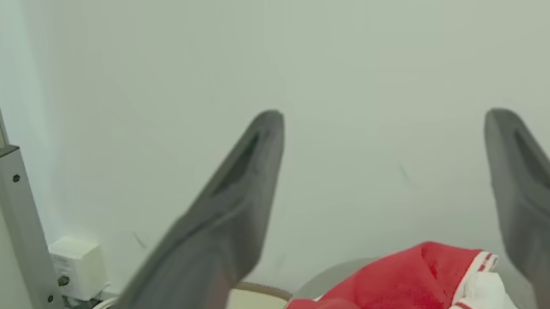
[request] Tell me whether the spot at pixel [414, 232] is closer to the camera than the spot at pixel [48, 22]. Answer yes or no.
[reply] yes
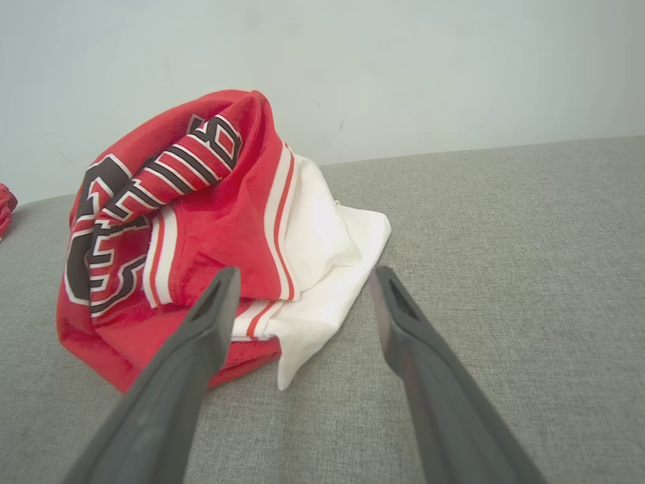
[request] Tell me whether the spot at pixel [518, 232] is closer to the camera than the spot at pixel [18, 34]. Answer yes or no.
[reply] yes
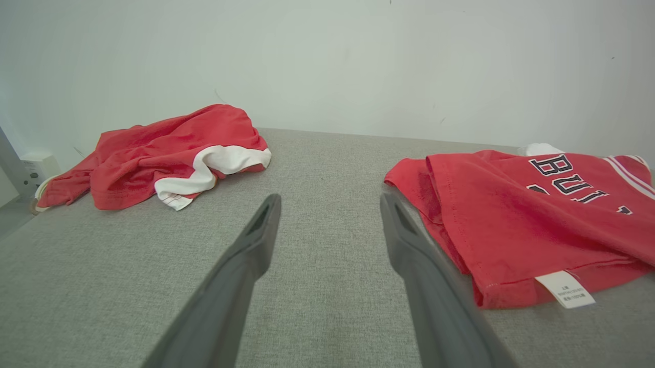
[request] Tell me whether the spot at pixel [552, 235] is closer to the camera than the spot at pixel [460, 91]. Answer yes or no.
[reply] yes
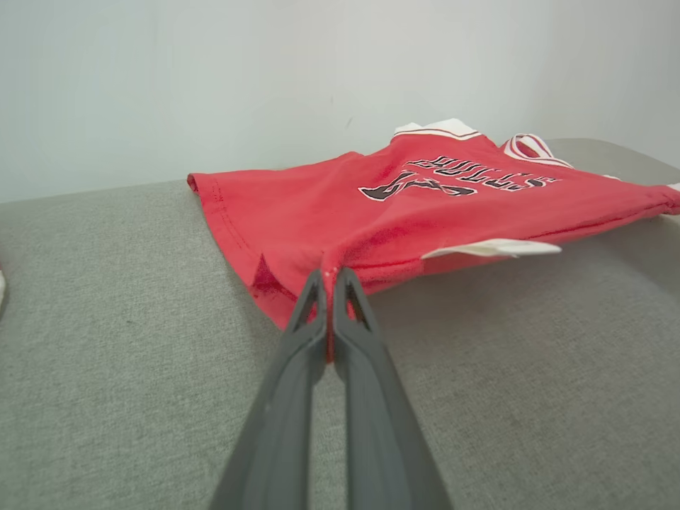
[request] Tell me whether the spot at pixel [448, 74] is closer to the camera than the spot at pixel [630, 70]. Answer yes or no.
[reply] yes
